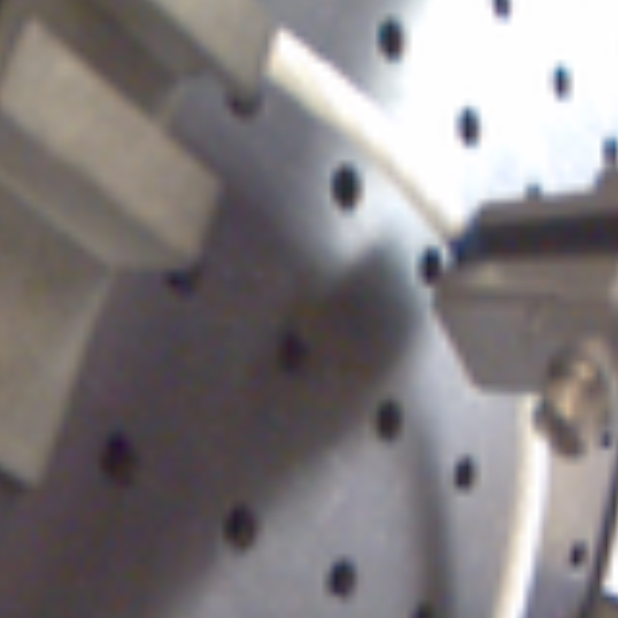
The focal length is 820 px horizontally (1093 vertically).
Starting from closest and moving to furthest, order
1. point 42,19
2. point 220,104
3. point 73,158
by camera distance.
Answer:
point 73,158 < point 42,19 < point 220,104

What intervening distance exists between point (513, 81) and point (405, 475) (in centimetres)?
6.9

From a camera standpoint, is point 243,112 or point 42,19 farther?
point 243,112

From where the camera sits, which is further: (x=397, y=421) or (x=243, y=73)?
(x=397, y=421)

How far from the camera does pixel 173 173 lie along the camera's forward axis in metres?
0.095

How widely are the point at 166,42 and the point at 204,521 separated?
0.059 metres

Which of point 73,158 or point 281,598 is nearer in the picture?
point 73,158

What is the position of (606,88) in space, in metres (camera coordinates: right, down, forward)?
(0.076, -0.042, 0.196)

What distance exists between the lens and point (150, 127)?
0.093 m

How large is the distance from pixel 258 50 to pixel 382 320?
0.061m

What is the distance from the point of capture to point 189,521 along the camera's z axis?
5.10 inches

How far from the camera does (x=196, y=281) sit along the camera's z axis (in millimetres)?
131

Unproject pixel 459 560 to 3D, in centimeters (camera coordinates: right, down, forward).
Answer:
(3.2, 4.0, 16.9)

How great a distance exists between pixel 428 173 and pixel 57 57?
71 mm

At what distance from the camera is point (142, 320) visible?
12.4cm

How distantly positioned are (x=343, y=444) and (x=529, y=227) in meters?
0.046

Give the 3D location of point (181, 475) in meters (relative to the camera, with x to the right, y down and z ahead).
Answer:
(-0.020, 0.020, 0.129)

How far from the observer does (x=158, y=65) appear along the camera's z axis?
0.393 ft

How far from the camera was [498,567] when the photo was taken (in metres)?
0.177

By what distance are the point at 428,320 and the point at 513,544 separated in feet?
0.135

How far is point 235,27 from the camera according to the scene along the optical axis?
0.100 m

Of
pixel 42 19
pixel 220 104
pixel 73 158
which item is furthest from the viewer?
pixel 220 104

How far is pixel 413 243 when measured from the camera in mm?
157
